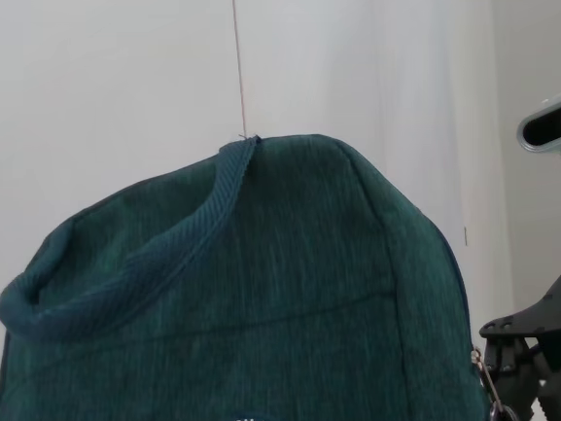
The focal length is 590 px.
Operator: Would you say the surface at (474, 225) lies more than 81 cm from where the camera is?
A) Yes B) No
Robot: A
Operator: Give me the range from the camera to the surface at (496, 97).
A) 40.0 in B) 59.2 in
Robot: B
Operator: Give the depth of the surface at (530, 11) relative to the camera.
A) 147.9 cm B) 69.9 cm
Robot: A
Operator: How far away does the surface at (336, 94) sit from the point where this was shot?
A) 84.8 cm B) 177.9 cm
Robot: A
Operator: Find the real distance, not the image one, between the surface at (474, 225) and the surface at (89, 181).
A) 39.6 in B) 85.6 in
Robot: A
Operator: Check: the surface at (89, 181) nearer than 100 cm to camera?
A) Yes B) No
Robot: A
